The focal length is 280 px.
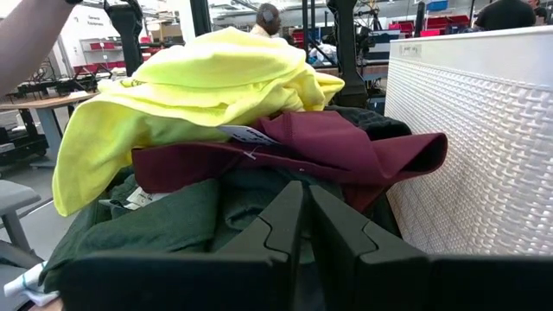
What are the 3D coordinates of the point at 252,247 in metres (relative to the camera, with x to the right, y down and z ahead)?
(-0.005, 0.020, 0.061)

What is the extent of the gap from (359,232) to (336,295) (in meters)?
0.022

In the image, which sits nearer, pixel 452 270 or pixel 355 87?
pixel 452 270

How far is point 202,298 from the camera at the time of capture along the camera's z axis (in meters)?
0.035

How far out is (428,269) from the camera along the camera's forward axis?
0.124 ft

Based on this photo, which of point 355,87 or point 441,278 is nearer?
point 441,278

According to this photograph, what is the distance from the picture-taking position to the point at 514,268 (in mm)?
34

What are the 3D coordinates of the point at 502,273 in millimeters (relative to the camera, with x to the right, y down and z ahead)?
(28, 14, 34)

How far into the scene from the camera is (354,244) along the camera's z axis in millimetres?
63

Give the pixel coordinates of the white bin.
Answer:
[484,130]

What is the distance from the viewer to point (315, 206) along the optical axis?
90 millimetres

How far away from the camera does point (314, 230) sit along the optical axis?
95 millimetres

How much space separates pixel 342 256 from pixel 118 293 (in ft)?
0.168

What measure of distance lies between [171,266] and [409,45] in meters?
0.365

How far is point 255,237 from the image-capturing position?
0.065 m

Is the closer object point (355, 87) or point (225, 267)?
point (225, 267)

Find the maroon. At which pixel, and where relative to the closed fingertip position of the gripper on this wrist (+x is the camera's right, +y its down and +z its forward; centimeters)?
(346, 142), offset (2.9, -2.6, 4.6)

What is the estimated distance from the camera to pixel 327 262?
0.083m
